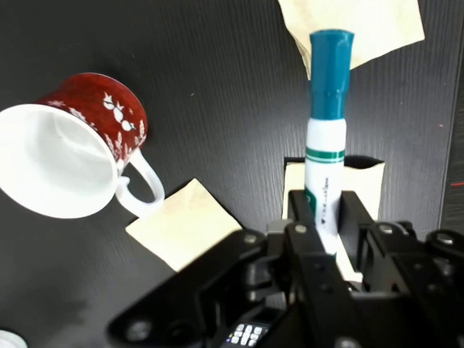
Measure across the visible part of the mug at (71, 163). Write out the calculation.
True size ≈ 9.8 cm
Edges: (53, 91), (84, 216)
Apparent size = √((84 − 53)² + (216 − 91)²) = 129 px
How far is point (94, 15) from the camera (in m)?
0.296
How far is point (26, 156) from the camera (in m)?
0.278
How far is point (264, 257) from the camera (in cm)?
11.7
